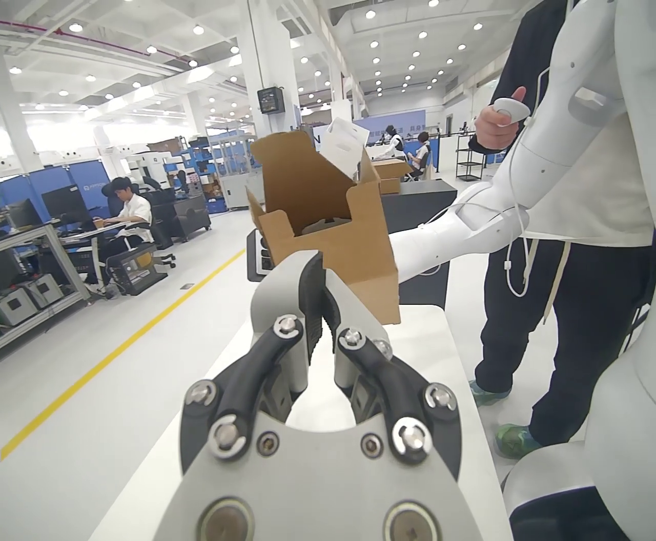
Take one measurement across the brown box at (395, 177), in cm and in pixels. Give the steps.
Actual size ≈ 16.3 cm
Edge pixels: (390, 159), (399, 192)
Apparent size = √((399 - 390)² + (192 - 159)²) = 34 px
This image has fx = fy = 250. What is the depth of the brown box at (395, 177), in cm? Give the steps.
Depth = focal length · actual size / apparent size = 250 · 16.3 / 34 = 119.9 cm
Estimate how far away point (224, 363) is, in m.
0.626
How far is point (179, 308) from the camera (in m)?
2.213
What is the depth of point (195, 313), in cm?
210.1
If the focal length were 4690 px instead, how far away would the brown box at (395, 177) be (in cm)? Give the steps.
Depth = focal length · actual size / apparent size = 4690 · 16.3 / 34 = 2248.4 cm
